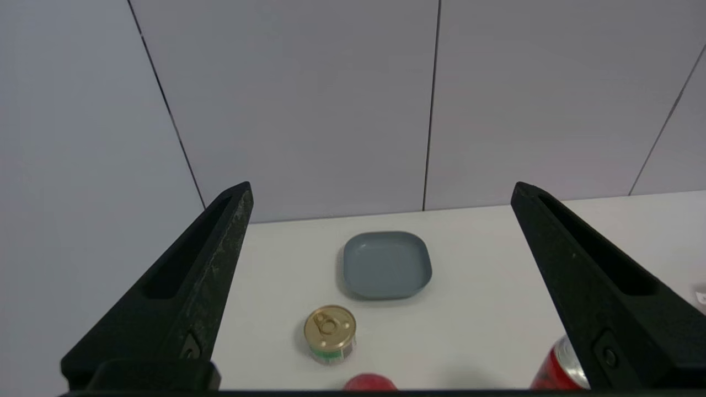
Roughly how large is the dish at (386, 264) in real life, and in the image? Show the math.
Physical span ≈ 13.7 cm
Opposite edges: (341, 268), (430, 263)
Span in the image = √((430 - 341)² + (268 - 263)²) = 89 px
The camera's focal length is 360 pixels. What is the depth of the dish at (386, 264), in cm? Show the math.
Distance from the camera = focal length × physical span / span in the image = 360 × 13.7 / 89 = 55.4 cm
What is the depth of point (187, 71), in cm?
50.1
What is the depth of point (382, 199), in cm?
65.1
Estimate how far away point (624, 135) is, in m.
0.581
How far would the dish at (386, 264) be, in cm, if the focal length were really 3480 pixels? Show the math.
Distance from the camera = focal length × physical span / span in the image = 3480 × 13.7 / 89 = 535.7 cm
